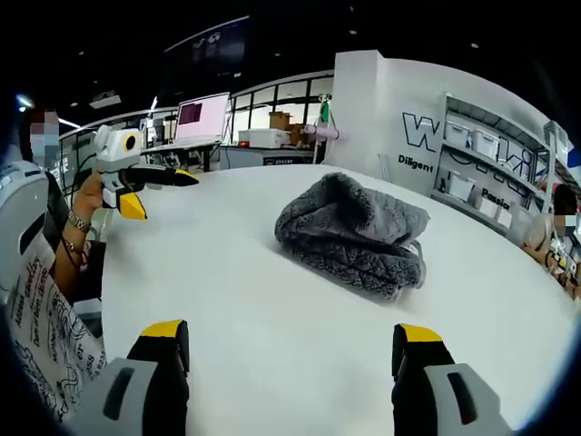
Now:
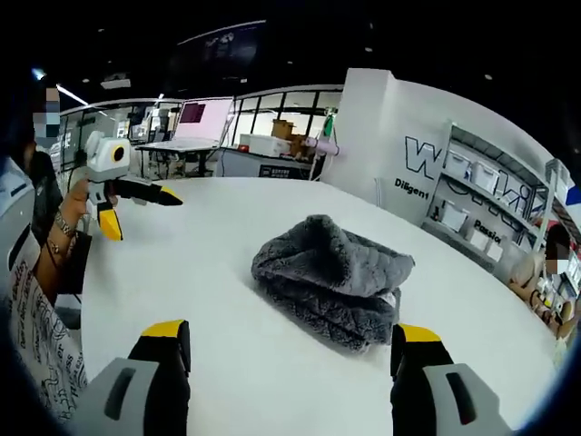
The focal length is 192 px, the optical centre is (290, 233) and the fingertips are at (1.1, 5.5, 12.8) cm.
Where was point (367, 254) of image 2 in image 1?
[385, 198]
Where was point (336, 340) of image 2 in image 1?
[368, 286]
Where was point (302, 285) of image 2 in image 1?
[327, 239]
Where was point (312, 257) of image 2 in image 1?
[333, 210]
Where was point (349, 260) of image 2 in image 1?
[370, 201]
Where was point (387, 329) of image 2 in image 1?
[416, 269]
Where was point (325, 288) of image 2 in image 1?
[350, 238]
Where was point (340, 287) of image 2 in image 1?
[365, 229]
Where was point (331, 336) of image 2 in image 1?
[363, 284]
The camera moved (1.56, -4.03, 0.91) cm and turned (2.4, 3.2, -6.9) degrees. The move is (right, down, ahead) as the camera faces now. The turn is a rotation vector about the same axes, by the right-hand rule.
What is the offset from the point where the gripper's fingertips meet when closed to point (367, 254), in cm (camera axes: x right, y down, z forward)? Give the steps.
Same point in image 1: (385, 198)
Lens distortion: too large to triangulate
Estimated depth ≈ 18.5 cm
Right of the camera ≈ 7.8 cm
Down from the camera ≈ 2.2 cm
From the fingertips = (right, down, depth) - fingertips = (7.8, 2.2, 18.5) - (1.1, 5.5, 12.8) = (6.7, -3.3, 5.7) cm
Would closing now pinch that exact spot? no
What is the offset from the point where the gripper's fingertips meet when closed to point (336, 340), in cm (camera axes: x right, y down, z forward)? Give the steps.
Same point in image 1: (368, 286)
Lens distortion: too large to triangulate
Estimated depth ≈ 18.3 cm
Right of the camera ≈ 5.0 cm
Down from the camera ≈ 11.7 cm
From the fingertips = (right, down, depth) - fingertips = (5.0, 11.7, 18.3) - (1.1, 5.5, 12.8) = (3.9, 6.2, 5.5) cm
Would closing now pinch that exact spot? no
